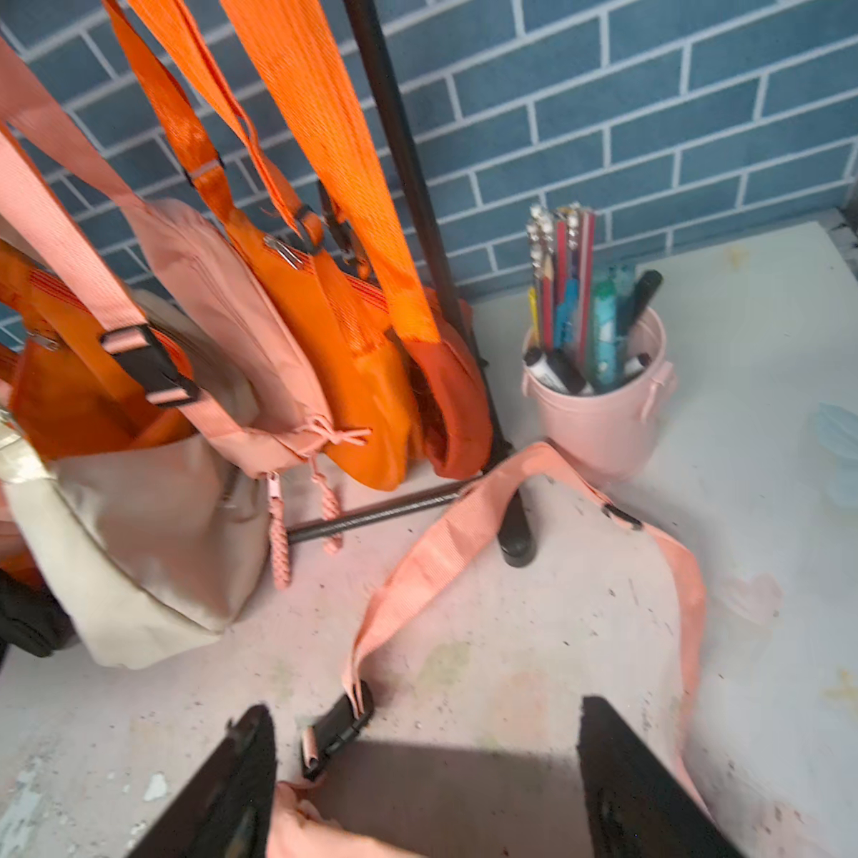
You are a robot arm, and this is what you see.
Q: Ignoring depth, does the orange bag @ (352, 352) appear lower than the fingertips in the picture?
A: no
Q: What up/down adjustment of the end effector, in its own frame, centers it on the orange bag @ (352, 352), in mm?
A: up 2
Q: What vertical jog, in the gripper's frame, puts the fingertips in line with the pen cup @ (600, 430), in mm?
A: down 59
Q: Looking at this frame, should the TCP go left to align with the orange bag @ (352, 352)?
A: yes
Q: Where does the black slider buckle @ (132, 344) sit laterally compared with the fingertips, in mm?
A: left 193
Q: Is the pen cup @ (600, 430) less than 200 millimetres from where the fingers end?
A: no
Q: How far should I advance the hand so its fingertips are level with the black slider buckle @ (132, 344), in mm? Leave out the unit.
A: 255
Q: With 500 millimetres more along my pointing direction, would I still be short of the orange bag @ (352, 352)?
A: no
